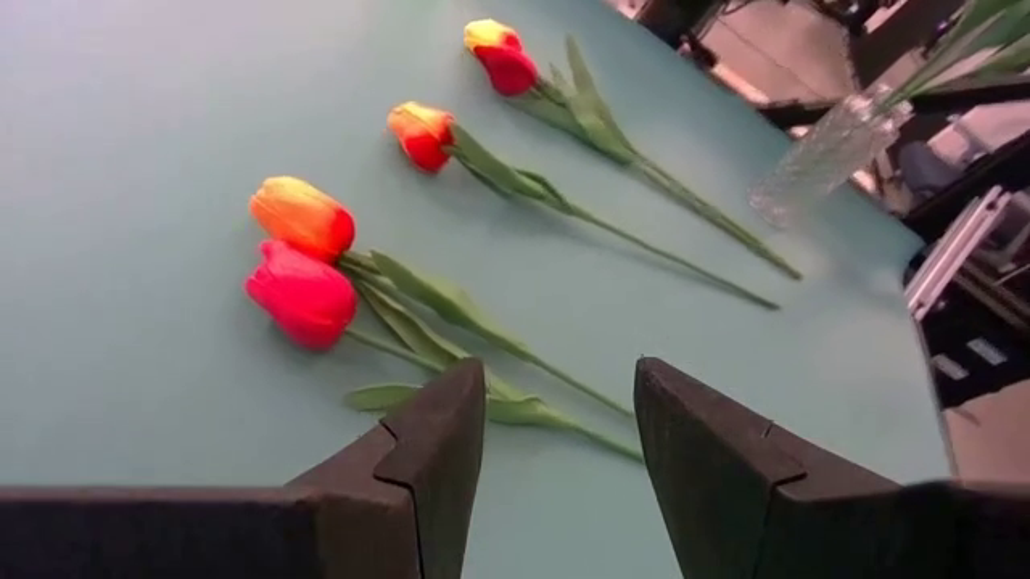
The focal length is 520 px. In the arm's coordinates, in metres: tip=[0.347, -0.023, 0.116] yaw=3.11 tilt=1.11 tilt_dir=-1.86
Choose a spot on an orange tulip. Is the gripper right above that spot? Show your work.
Orange tulip: pixel (298, 214)
Spot straight below the gripper: (398, 536)
Offset right in the picture ≈ -0.071 m
Offset up in the picture ≈ 0.111 m
Picture right, in the arm's axes = (cos(yaw), sin(yaw)) = (cos(3.11), sin(3.11)) = (-1.000, 0.032)
Picture up, in the arm's axes = (-sin(yaw), cos(yaw)) = (-0.032, -1.000)
Move = offset right * picture right + offset up * picture up = -0.071 * (-1.000, 0.032) + 0.111 * (-0.032, -1.000) = (0.067, -0.113) m
Goal = tip + move = (0.347, -0.023) + (0.067, -0.113) = (0.414, -0.136) m
Length of the move = sqrt(0.067^2 + (-0.113)^2) = 0.131 m
Lined up (within 0.02 m)? 0.131 >= 0.02, so no
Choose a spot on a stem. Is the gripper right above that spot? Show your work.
Stem: pixel (581, 214)
Spot straight below the gripper: (398, 536)
Offset right in the picture ≈ 0.090 m
Offset up in the picture ≈ 0.211 m
Picture right, in the arm's axes = (cos(yaw), sin(yaw)) = (cos(3.11), sin(3.11)) = (-1.000, 0.032)
Picture up, in the arm's axes = (-sin(yaw), cos(yaw)) = (-0.032, -1.000)
Move = offset right * picture right + offset up * picture up = 0.090 * (-1.000, 0.032) + 0.211 * (-0.032, -1.000) = (-0.097, -0.208) m
Goal = tip + move = (0.347, -0.023) + (-0.097, -0.208) = (0.250, -0.231) m
Length of the move = sqrt((-0.097)^2 + (-0.208)^2) = 0.230 m
Lined up (within 0.02 m)? 0.230 >= 0.02, so no
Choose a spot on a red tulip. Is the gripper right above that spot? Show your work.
Red tulip: pixel (306, 295)
Spot straight below the gripper: (398, 536)
Offset right in the picture ≈ -0.057 m
Offset up in the picture ≈ 0.075 m
Picture right, in the arm's axes = (cos(yaw), sin(yaw)) = (cos(3.11), sin(3.11)) = (-1.000, 0.032)
Picture up, in the arm's axes = (-sin(yaw), cos(yaw)) = (-0.032, -1.000)
Move = offset right * picture right + offset up * picture up = -0.057 * (-1.000, 0.032) + 0.075 * (-0.032, -1.000) = (0.055, -0.077) m
Goal = tip + move = (0.347, -0.023) + (0.055, -0.077) = (0.402, -0.100) m
Length of the move = sqrt(0.055^2 + (-0.077)^2) = 0.095 m
Lined up (within 0.02 m)? 0.095 >= 0.02, so no
